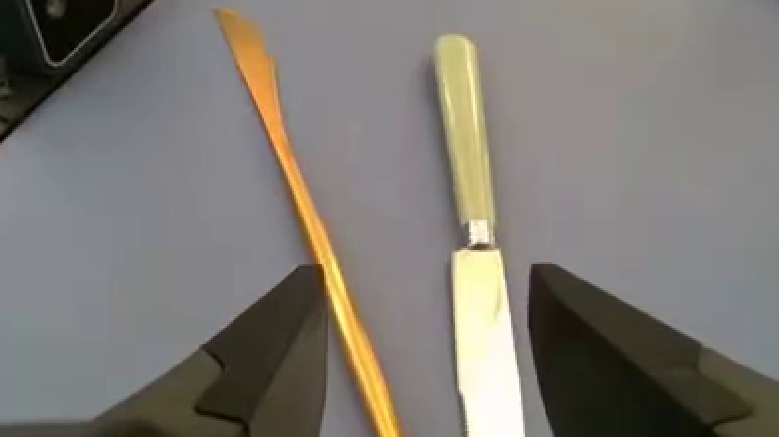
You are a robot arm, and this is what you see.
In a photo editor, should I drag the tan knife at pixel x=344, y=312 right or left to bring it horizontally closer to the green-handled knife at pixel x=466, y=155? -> right
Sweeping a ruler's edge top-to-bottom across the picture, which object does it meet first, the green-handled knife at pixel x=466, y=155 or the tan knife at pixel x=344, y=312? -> the green-handled knife
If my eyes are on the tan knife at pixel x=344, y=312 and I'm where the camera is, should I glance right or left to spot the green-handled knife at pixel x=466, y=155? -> right
